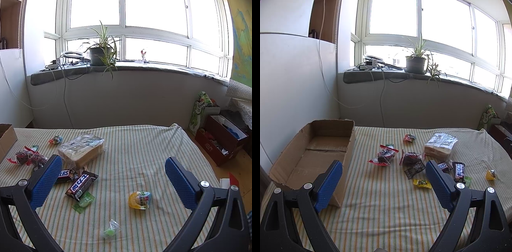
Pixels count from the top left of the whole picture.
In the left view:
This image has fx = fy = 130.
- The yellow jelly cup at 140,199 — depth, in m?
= 0.204
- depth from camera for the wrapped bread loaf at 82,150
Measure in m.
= 0.285
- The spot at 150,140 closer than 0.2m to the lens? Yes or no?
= no
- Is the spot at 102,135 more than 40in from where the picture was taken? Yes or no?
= no
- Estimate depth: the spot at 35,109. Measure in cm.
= 70.6
